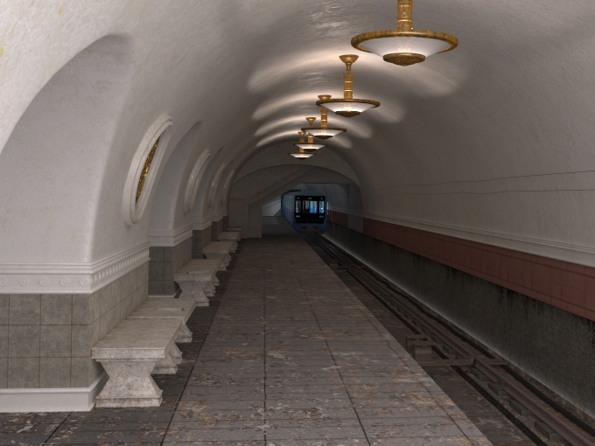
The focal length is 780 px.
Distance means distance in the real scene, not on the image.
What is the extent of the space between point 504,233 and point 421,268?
771 cm

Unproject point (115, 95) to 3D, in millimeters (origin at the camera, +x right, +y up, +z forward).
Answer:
(-1392, 982, 6054)

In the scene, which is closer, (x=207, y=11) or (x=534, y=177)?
(x=207, y=11)

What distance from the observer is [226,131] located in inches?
600

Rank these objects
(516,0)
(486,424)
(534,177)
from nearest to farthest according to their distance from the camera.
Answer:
(516,0) < (486,424) < (534,177)

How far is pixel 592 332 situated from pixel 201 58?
605cm

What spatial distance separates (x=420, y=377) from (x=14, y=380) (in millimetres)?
3769

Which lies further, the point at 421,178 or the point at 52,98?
the point at 421,178

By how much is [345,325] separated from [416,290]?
10742 mm

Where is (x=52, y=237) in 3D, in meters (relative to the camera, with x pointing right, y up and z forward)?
(-2.02, -0.12, 6.61)

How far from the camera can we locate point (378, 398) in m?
7.03

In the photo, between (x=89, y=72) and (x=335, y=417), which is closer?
(x=89, y=72)

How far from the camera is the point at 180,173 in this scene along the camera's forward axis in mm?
12434

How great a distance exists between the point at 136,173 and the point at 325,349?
316 centimetres

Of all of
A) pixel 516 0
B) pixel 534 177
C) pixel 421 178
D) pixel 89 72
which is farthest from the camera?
pixel 421 178

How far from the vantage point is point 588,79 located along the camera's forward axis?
26.2ft

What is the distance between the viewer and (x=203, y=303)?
12.8m

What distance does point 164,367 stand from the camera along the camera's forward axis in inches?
315

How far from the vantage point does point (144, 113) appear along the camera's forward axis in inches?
282

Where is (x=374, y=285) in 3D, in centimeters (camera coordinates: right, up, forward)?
(239, -195, 2419)

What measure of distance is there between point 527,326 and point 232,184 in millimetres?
20038

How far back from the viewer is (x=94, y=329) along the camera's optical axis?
270 inches

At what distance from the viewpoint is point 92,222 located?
261 inches
